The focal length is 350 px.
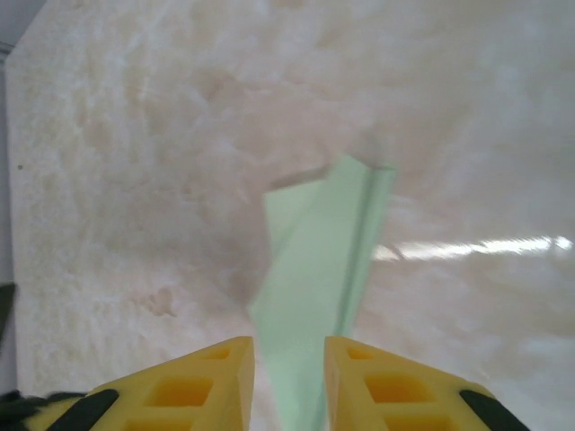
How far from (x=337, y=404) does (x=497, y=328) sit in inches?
4.60

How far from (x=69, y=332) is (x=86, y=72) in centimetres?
33.1

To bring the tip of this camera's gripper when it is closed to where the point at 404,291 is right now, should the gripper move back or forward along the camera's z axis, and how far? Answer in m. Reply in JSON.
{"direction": "forward", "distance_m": 0.087}

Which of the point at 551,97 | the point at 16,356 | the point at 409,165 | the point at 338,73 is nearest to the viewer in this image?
the point at 551,97

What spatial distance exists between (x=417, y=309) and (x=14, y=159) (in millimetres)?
707

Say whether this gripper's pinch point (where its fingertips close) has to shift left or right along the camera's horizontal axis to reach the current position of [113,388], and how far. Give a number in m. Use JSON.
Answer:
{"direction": "left", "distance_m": 0.033}

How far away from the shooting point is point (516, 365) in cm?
15.0

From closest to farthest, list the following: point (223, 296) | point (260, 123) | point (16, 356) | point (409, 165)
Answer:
1. point (409, 165)
2. point (260, 123)
3. point (223, 296)
4. point (16, 356)

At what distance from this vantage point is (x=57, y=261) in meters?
0.485

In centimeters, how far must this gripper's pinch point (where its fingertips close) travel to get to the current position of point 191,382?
3.1

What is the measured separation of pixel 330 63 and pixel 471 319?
0.157 m

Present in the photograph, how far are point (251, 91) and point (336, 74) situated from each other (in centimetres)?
6.9

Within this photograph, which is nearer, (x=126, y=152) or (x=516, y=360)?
(x=516, y=360)

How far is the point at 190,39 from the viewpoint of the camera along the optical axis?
29.1 cm

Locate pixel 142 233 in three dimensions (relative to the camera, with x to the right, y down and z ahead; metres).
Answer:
(-0.140, 0.013, 0.340)

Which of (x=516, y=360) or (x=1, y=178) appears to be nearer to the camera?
(x=516, y=360)

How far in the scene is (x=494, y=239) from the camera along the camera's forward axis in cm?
15.5

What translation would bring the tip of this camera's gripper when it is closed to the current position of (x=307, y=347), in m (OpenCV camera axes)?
(0.012, 0.044, 0.125)

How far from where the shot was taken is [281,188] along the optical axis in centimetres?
23.0

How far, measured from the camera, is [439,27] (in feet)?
0.552

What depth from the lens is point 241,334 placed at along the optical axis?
25.6 cm

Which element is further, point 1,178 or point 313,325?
point 1,178

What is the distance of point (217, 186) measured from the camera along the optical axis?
0.885 feet

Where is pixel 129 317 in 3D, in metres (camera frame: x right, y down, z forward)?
(-0.161, 0.100, 0.358)

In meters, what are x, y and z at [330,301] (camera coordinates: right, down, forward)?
(0.025, 0.048, 0.208)

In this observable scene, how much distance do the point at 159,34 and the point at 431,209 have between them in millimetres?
288

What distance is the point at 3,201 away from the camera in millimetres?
631
